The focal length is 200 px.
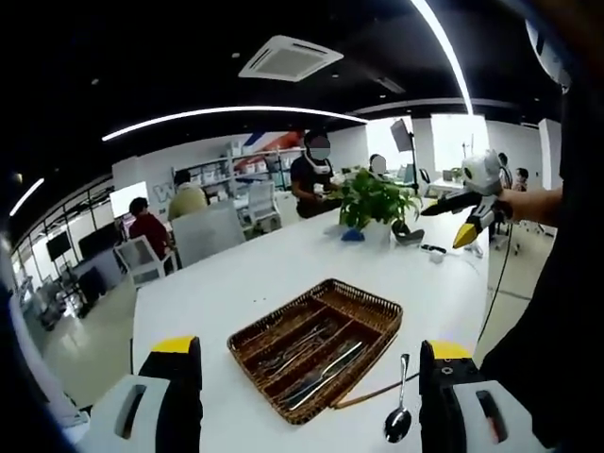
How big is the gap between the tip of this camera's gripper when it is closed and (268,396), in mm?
261

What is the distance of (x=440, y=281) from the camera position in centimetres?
55.3

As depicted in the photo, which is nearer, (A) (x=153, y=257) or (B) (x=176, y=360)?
(B) (x=176, y=360)

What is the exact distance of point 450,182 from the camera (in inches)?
116.73

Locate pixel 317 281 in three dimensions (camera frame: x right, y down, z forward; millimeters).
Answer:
(14, 124, 675)

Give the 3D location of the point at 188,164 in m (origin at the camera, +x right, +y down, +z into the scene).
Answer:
(-3.264, -2.106, 4.139)

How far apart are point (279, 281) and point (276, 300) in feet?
0.366

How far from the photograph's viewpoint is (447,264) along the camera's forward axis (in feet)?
2.065

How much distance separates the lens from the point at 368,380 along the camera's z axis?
1.028 ft

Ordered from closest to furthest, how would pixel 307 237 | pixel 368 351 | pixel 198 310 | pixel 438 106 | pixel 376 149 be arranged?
pixel 368 351 → pixel 198 310 → pixel 307 237 → pixel 438 106 → pixel 376 149

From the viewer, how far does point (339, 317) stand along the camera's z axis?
1.507 feet

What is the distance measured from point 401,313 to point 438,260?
0.385m

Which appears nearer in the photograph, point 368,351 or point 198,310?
point 368,351

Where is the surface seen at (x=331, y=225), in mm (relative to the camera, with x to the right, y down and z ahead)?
(115, -128, 1247)

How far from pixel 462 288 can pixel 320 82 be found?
4.257m

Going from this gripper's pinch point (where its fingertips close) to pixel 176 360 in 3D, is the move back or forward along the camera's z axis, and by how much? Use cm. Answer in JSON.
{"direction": "back", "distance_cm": 6.2}

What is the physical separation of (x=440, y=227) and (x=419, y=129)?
4994mm

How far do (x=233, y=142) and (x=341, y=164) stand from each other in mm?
3636

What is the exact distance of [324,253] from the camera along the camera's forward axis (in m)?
0.877

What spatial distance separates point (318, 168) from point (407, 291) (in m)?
1.398

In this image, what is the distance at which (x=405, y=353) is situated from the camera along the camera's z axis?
353mm

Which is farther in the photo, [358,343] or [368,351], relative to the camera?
[358,343]

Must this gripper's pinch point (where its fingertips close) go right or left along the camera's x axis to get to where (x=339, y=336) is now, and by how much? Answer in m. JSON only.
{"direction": "right", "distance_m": 0.058}

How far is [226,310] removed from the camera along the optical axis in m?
0.571

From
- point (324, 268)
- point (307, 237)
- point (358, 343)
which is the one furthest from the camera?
point (307, 237)

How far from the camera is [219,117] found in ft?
12.430

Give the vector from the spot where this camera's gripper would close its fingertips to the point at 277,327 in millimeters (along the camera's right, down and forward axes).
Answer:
(-90, 161, 358)
